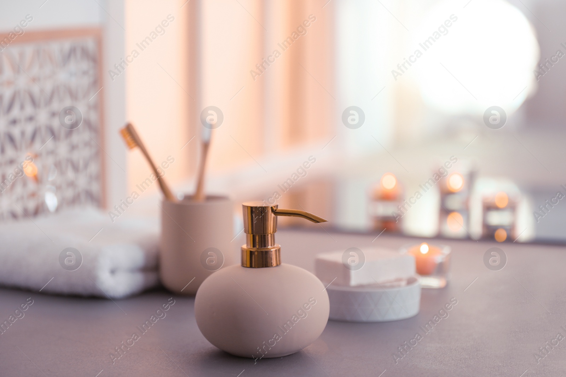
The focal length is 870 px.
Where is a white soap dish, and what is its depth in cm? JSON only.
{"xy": [375, 301], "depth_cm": 85.5}
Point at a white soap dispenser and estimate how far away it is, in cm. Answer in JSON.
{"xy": [263, 295], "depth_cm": 74.9}
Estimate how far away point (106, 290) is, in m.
0.93
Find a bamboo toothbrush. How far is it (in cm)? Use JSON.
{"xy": [137, 142], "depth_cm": 93.5}
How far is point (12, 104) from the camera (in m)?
1.19
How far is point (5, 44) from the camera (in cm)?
117.3
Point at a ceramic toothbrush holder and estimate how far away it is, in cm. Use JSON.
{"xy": [194, 241], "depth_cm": 93.8}
